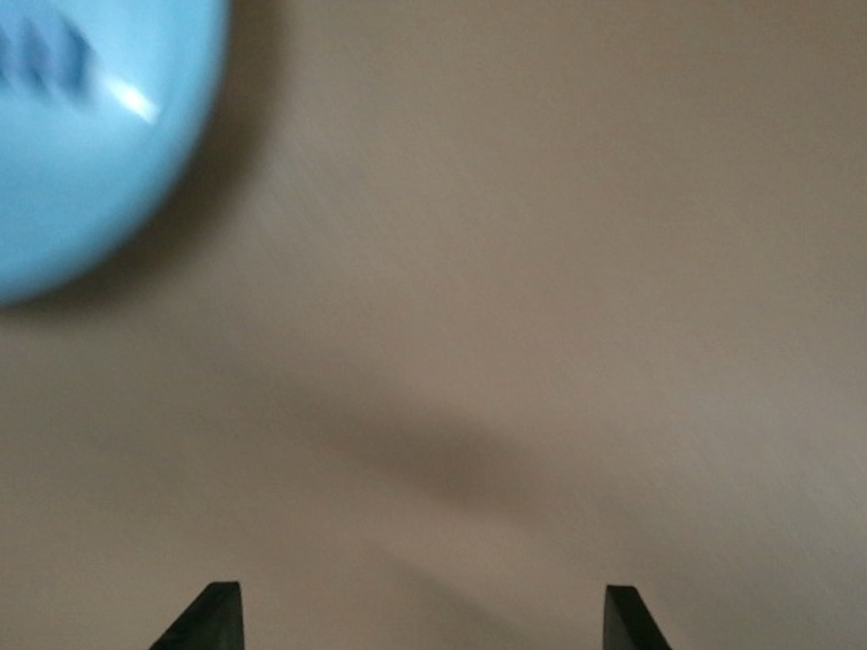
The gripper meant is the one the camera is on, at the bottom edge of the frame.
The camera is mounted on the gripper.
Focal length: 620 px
* **remaining TCP advance to the blue plate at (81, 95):** 5.5 centimetres
* **the blue plate left-right relation to gripper:** left
